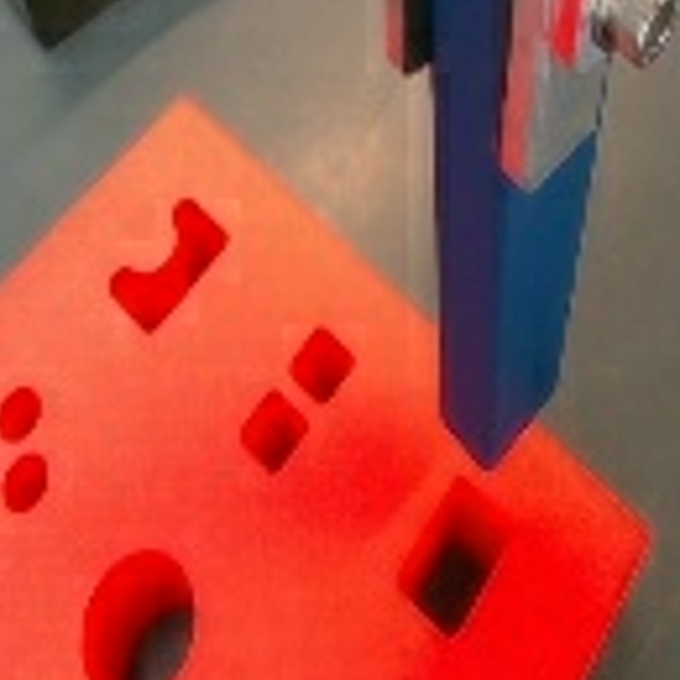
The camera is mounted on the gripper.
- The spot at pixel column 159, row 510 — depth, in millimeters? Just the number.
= 284
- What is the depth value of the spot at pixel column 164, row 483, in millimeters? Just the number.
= 287
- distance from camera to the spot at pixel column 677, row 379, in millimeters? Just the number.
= 339
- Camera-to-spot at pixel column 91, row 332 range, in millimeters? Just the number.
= 310
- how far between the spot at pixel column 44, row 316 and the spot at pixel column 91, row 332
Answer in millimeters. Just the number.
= 19
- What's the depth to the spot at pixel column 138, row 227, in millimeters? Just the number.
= 325
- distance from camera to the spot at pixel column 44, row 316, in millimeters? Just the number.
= 314
